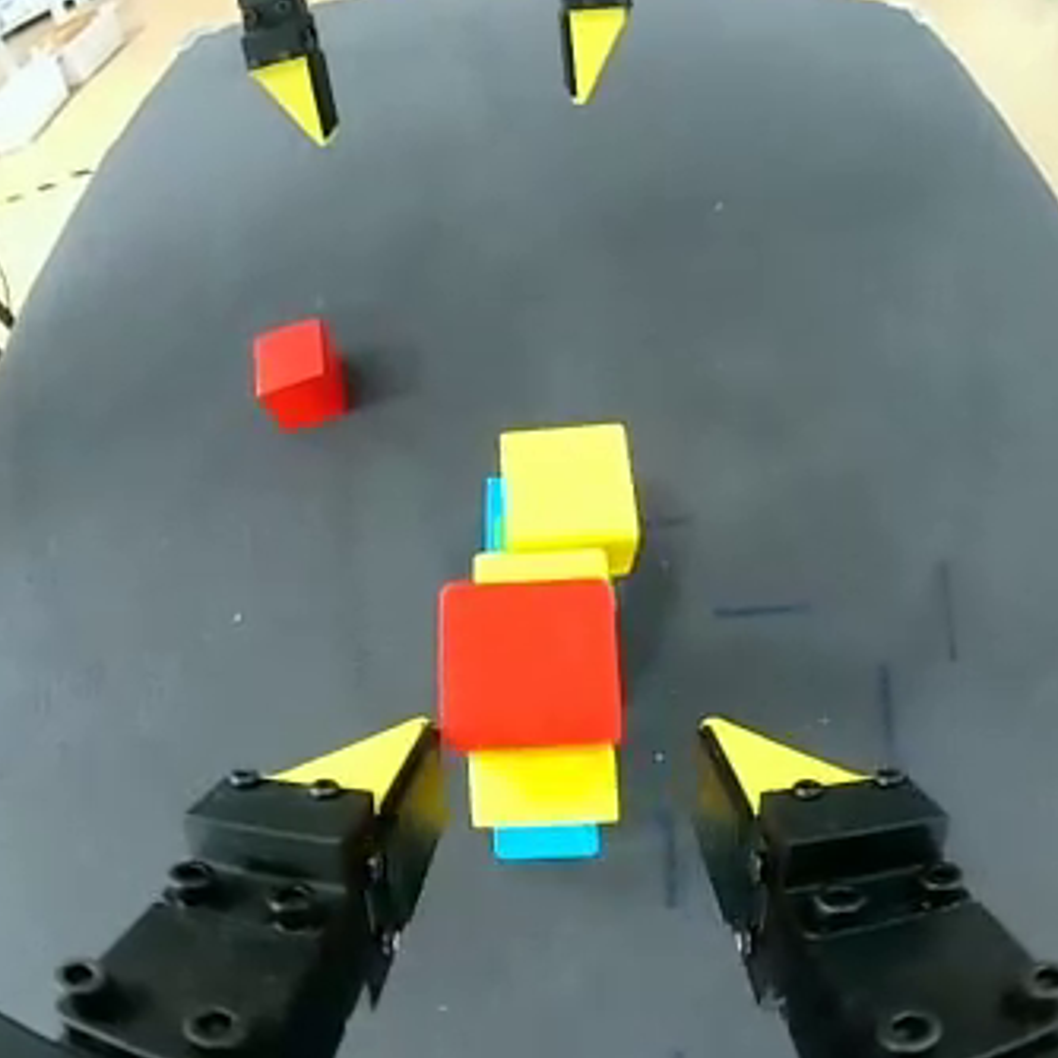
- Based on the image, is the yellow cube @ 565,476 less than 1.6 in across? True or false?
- true
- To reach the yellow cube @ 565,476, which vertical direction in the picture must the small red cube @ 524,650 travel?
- up
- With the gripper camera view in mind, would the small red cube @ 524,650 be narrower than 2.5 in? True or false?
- true
